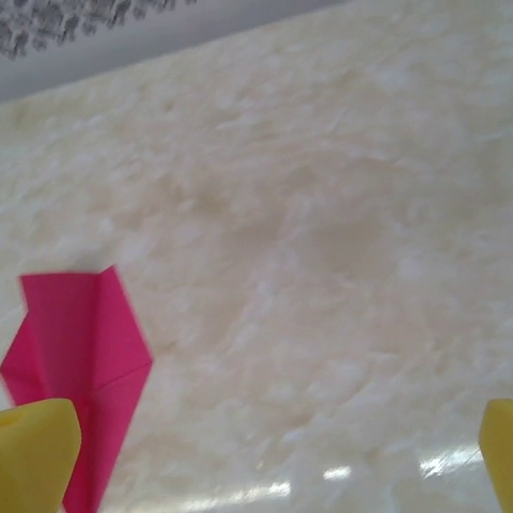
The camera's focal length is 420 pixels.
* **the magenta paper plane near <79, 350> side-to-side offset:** 15.6 centimetres to the left
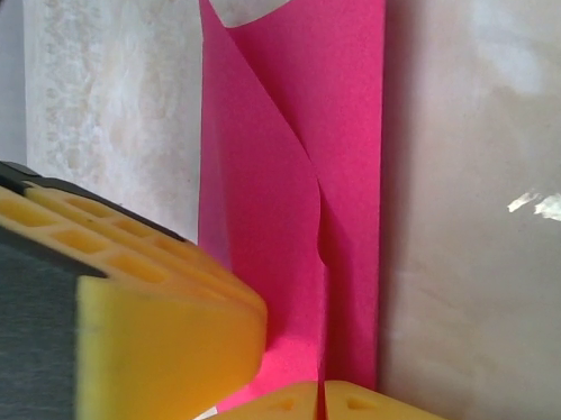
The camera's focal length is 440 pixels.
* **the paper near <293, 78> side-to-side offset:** 0.7 centimetres to the left
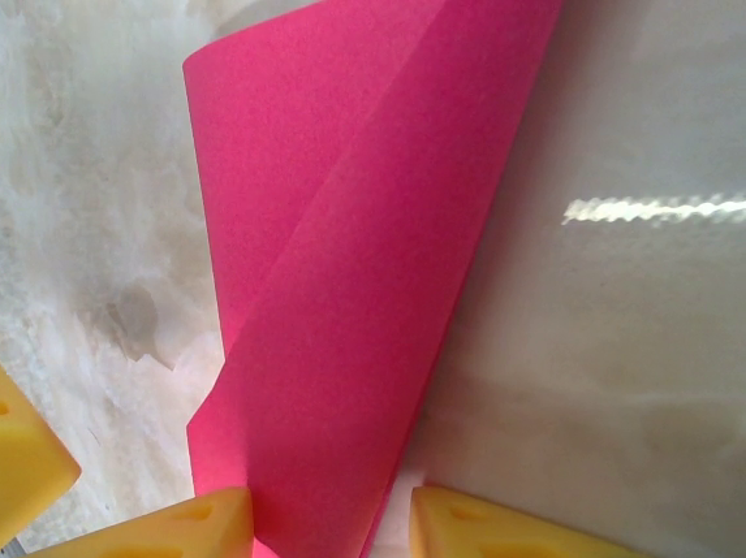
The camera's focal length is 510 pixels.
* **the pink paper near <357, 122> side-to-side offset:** 0.4 centimetres to the right
